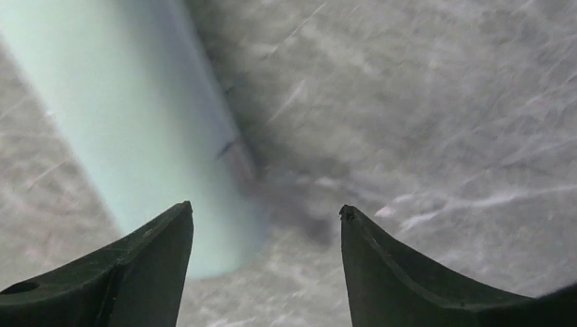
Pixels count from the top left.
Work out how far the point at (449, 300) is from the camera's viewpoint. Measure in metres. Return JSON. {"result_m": 0.066}
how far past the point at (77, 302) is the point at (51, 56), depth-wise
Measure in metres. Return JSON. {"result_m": 0.098}
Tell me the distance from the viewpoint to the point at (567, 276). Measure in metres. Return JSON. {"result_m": 0.223}
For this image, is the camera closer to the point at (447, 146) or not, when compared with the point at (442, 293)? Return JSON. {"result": false}
